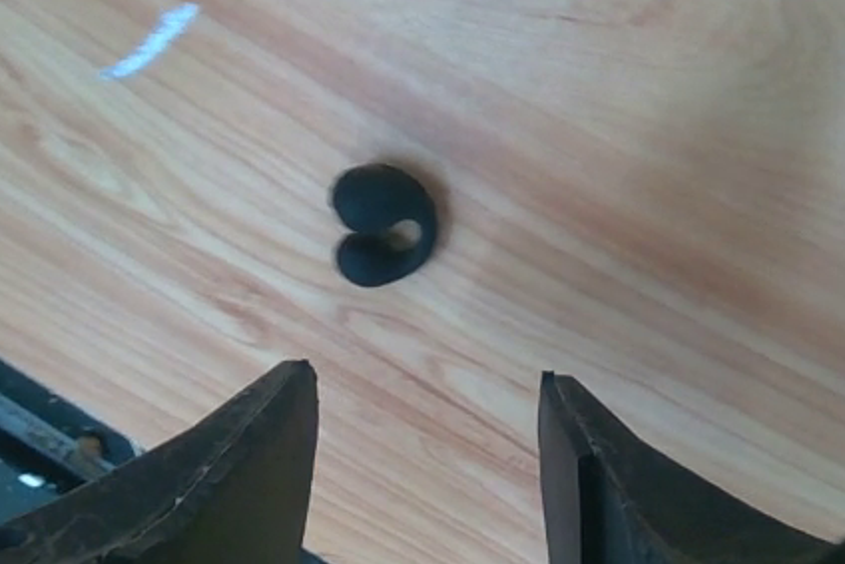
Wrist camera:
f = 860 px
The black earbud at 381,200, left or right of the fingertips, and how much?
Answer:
1.0 centimetres to the left
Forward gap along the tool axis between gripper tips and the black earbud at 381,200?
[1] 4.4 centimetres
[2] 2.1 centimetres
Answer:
[1] 4.4 centimetres
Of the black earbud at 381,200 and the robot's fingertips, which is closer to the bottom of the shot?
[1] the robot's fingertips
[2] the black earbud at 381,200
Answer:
[1] the robot's fingertips
